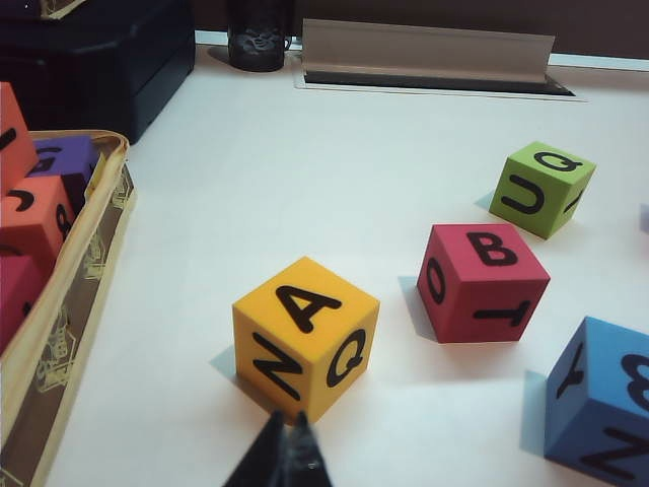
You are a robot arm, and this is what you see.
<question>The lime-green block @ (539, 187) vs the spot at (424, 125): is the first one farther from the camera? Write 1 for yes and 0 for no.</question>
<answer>0</answer>
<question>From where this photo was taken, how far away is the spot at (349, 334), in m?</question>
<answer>Approx. 0.205 m</answer>
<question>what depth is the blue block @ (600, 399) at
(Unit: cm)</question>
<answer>Approx. 18.7 cm</answer>
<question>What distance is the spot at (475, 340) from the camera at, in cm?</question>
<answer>Approx. 26.9 cm</answer>
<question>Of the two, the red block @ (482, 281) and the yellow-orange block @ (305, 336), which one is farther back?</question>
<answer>The red block</answer>
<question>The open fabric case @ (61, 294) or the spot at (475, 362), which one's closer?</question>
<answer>The open fabric case @ (61, 294)</answer>
